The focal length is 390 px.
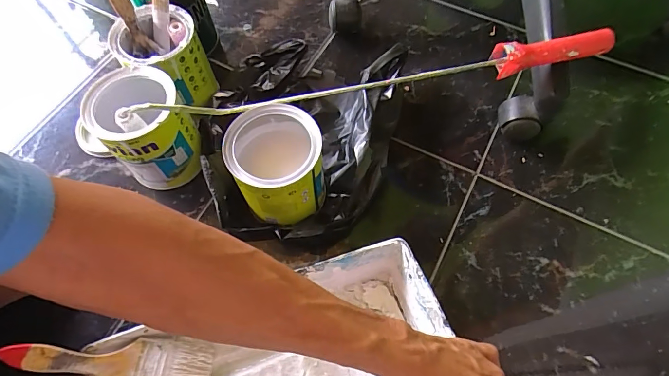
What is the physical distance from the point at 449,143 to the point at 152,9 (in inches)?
17.42

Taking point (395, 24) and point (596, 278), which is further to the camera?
point (395, 24)

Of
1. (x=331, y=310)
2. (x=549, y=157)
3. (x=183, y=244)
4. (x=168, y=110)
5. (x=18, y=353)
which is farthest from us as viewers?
(x=549, y=157)

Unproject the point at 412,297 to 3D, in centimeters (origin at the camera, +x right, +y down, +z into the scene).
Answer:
(8.5, 11.9, 42.4)

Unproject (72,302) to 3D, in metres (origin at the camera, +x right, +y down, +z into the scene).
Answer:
(-0.144, 0.063, 0.214)

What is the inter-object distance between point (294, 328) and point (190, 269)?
0.251ft

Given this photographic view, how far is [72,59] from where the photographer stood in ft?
7.43

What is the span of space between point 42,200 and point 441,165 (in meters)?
0.46

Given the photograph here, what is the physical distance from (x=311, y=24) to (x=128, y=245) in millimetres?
547

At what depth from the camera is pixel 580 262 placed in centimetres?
47.6

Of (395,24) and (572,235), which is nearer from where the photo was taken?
(572,235)

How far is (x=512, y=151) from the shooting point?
0.55 m

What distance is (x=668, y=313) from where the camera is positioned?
453mm

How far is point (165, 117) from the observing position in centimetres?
44.1

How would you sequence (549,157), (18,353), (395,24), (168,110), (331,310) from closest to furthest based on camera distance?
(331,310), (18,353), (168,110), (549,157), (395,24)

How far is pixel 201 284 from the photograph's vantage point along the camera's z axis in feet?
0.75

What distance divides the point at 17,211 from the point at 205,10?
0.51 metres

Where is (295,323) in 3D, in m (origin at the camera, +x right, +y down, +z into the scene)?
(-0.025, 0.088, 0.251)

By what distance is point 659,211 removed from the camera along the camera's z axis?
0.50 metres

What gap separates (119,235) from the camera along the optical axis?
8.22 inches

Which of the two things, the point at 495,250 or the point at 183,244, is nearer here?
the point at 183,244

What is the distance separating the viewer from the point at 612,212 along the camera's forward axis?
1.652ft

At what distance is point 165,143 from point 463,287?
393 millimetres
